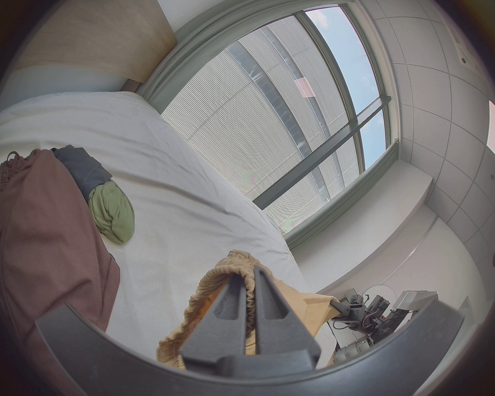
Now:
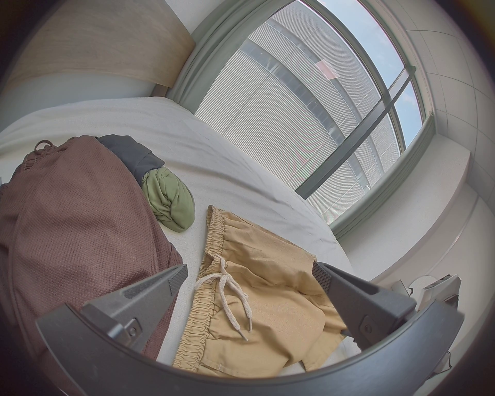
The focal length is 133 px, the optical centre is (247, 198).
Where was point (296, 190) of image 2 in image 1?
[256, 199]
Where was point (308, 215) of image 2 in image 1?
[261, 227]
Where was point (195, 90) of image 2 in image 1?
[165, 90]
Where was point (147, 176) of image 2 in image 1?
[93, 192]
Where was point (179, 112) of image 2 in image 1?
[145, 111]
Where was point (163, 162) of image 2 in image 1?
[110, 176]
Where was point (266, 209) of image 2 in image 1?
[213, 222]
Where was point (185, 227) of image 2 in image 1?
[124, 241]
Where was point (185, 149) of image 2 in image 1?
[139, 157]
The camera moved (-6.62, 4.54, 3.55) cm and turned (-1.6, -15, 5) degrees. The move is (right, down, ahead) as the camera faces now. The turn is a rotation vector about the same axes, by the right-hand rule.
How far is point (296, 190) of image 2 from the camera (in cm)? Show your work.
Match in image 1: (256, 199)
Lens distortion: small
With the camera's turn undone = (256, 199) rotated by (1.6, 15, -5) degrees = (292, 193)
Parallax in x = 292 - 296 = -4 px, too small to triangulate
Depth by eye ~ 149.1 cm
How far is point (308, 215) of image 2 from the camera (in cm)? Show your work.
Match in image 1: (261, 227)
Lens distortion: small
With the camera's turn undone = (261, 227) rotated by (1.6, 15, -5) degrees = (300, 222)
Parallax in x = 300 - 308 = -8 px, too small to triangulate
Depth by eye ~ 96.6 cm
